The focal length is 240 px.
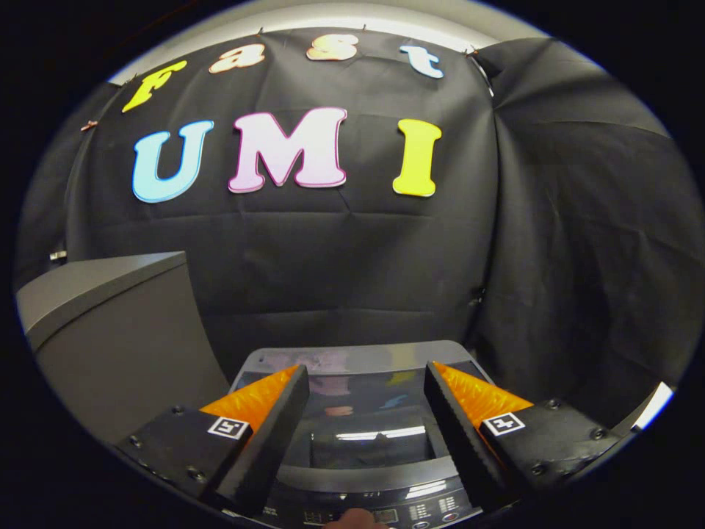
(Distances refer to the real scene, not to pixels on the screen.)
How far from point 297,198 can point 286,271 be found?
25.1 cm

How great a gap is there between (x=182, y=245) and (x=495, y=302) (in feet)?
3.72

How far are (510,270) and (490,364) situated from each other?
45.0cm

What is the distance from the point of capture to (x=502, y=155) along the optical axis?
70.2 cm

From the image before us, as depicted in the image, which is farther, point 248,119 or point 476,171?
point 476,171

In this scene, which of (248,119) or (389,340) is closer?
(248,119)

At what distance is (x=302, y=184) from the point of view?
0.66 metres

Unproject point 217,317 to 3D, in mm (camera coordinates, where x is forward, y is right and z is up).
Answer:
(695, -455, -197)

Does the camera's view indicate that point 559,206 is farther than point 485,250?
No

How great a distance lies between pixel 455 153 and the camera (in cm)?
72.5

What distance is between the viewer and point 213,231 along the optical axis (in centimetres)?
64.3

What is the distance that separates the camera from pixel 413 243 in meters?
0.76

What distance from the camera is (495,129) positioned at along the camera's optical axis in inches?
27.33

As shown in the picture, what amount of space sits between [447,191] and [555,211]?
0.38 metres

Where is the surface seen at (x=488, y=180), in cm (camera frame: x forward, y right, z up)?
(75.0, 50.5, 37.1)

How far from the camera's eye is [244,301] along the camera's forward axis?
2.313 ft

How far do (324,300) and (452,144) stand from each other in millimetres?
773

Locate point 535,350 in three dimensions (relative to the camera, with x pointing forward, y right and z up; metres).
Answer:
(0.604, 0.633, -0.335)

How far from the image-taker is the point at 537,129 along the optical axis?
50.4 centimetres

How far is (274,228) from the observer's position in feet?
2.23

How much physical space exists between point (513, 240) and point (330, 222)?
25.25 inches
